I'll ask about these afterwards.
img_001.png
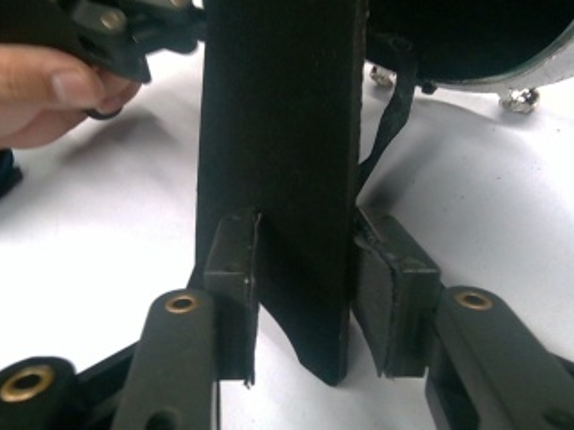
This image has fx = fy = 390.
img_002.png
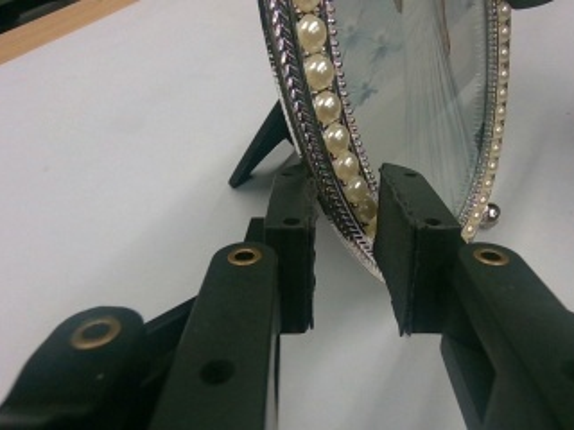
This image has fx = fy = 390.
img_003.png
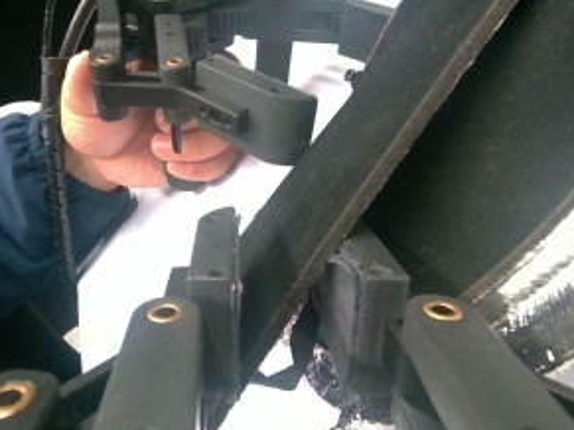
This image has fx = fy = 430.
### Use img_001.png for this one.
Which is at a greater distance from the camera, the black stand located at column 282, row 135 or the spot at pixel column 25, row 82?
The spot at pixel column 25, row 82, it's more distant.

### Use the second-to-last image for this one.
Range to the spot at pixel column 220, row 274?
Somewhere near 7.1 cm.

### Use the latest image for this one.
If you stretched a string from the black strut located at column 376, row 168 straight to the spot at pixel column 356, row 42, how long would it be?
roughly 13.5 cm

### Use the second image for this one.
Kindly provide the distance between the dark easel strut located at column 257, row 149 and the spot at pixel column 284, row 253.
About 12.4 cm apart.

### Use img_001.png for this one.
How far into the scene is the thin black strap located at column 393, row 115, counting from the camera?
Around 14.5 cm.

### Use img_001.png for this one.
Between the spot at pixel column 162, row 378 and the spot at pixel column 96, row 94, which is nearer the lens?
Looks like the spot at pixel column 162, row 378.

